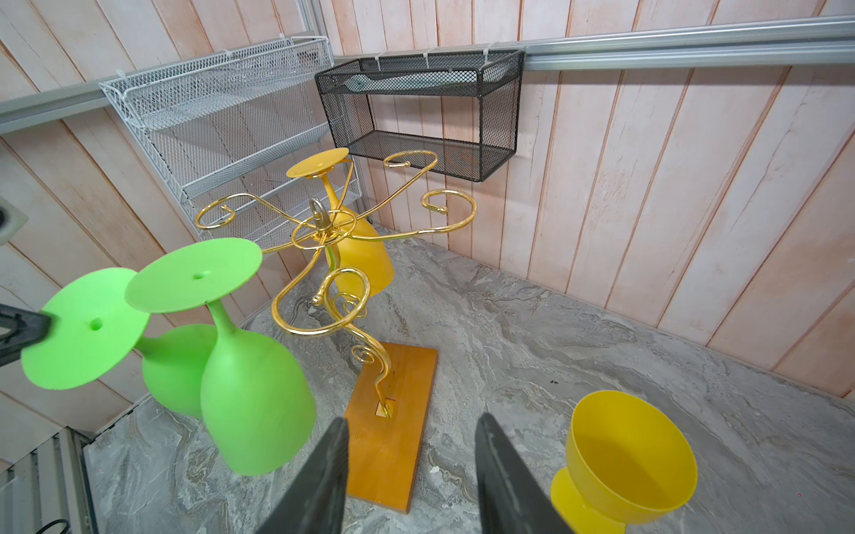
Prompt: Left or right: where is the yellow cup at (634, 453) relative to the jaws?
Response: right

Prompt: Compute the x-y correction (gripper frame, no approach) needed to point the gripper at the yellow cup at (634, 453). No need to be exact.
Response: right: 0.21 meters and down: 0.19 meters

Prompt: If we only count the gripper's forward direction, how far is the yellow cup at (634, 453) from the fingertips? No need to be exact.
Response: 0.12 meters

